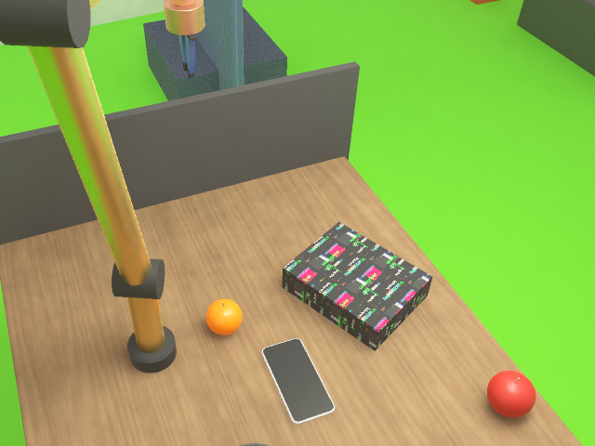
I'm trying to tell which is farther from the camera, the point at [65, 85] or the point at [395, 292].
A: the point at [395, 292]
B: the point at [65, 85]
A
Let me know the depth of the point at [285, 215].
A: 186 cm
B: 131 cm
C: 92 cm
B
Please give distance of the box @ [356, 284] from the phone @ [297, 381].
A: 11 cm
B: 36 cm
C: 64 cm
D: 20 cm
D
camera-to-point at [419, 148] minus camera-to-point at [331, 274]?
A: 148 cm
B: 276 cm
A
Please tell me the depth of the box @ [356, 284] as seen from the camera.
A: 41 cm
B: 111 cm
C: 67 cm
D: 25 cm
B
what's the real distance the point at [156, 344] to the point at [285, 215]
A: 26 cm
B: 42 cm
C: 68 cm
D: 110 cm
B
